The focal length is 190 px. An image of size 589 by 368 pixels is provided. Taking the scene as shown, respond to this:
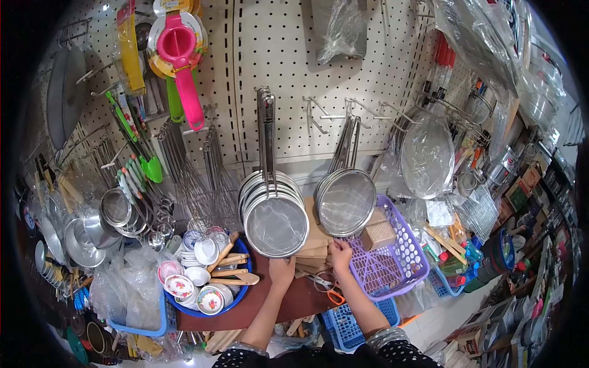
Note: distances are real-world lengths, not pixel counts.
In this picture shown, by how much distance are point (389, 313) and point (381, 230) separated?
0.624 meters

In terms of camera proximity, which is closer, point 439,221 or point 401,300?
point 439,221

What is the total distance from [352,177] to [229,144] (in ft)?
1.275

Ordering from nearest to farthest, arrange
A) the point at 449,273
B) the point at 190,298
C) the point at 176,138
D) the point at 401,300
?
the point at 176,138
the point at 190,298
the point at 449,273
the point at 401,300

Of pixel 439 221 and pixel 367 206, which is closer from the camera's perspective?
pixel 367 206

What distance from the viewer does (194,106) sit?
23.0 centimetres

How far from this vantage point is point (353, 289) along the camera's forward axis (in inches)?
17.19

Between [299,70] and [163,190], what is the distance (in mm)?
615

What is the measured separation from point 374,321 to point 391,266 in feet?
1.323

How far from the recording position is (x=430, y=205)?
826mm

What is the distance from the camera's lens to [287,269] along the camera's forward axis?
1.588 ft

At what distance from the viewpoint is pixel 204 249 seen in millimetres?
484

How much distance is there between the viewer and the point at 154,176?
376 mm

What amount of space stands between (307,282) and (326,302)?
0.351ft

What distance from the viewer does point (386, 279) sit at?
2.163ft

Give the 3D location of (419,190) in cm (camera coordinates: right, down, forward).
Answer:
(40.6, 1.9, 56.4)

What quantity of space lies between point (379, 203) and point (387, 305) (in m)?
0.661

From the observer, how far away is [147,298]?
0.401 m

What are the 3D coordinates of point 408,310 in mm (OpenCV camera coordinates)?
(666, 783, 845)

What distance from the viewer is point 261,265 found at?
676 mm

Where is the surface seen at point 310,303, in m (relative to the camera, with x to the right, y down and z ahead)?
(0.032, 0.438, 0.603)

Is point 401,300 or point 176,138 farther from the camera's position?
point 401,300

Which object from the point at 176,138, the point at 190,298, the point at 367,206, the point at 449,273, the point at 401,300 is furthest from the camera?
the point at 401,300
